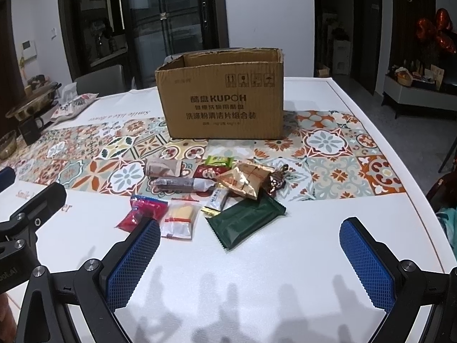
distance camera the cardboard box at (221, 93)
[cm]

I'd say 37.1 centimetres.

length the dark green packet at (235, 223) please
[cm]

Roughly 8.6 centimetres.

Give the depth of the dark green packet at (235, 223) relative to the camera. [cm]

25.8 centimetres or so.

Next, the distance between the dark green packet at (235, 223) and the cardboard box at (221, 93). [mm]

That's roughly 223 millimetres.

